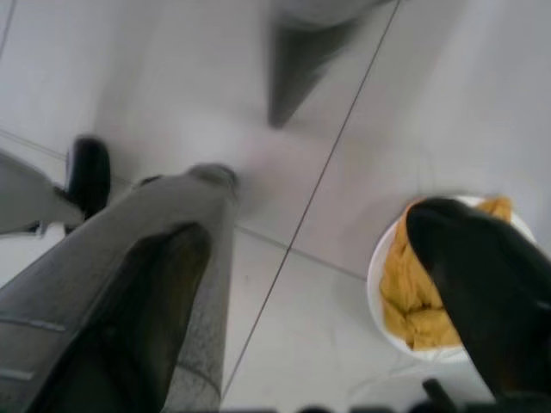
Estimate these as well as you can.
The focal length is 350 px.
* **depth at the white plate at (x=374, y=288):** 60.3 cm
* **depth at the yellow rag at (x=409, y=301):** 56.4 cm
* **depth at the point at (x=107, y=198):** 58.8 cm
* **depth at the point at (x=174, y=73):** 56.0 cm
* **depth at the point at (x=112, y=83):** 56.1 cm
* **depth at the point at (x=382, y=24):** 58.2 cm
